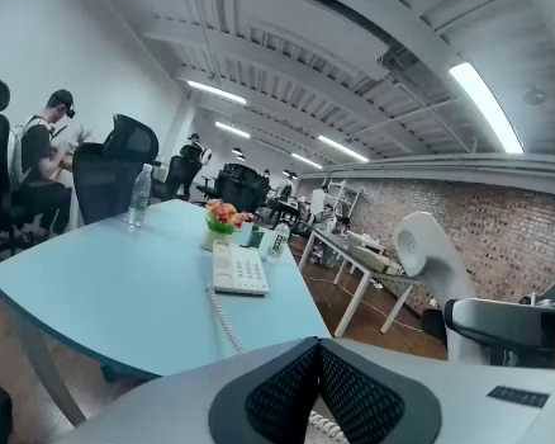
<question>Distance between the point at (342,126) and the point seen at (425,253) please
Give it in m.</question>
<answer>4.65</answer>
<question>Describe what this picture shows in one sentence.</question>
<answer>A wide-angle view of an office-like room with a light blue table holding a bottle, a small pot of colorful flowers and a white corded phone, with black chairs, a person in a cap, a brick-patterned wall and a dark gripper at the bottom.</answer>
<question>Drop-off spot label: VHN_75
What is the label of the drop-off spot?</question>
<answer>VHN_75</answer>
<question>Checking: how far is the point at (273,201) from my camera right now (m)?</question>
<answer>5.44</answer>
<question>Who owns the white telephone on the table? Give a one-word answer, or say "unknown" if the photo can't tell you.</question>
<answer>Unknown</answer>
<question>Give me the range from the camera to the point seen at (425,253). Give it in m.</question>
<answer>0.13</answer>
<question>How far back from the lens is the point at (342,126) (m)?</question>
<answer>4.00</answer>
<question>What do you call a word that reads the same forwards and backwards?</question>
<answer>A palindrome</answer>
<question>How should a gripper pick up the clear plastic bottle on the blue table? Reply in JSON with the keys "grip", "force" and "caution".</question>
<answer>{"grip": "around the middle of the body, keeping it upright", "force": "gentle", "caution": "squeezing too hard could crush the plastic"}</answer>
